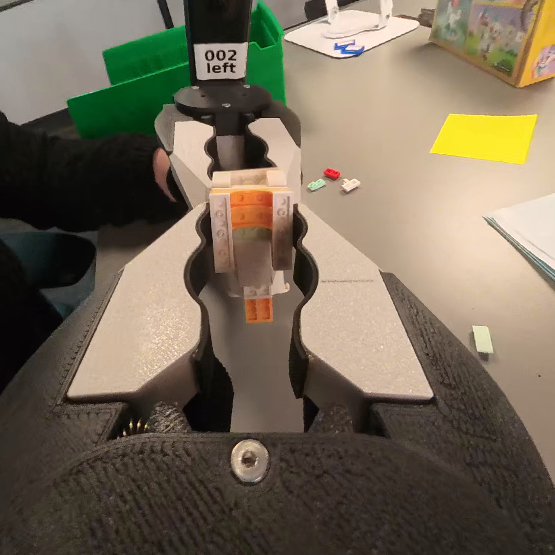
Operator: Estimate how far from the lens point column 47, row 245 is. Measure in centimeters. Number only.
Robot: 38.6
Operator: From the camera, how far is point column 9, row 105 in centimeters? Number only.
Robot: 226.0
Operator: More than 33cm between the camera and point column 416, row 5? Write 1 for yes and 0 for no.
Robot: 1
Operator: How far does the camera sit from point column 132, row 482 in centimeters? Number only.
Robot: 5.1
Operator: Does point column 38, row 67 or point column 529, row 137 sit farther from the camera?
Robot: point column 38, row 67
Operator: distance camera point column 37, row 174
Measure in centimeters. Number only.
Robot: 30.9
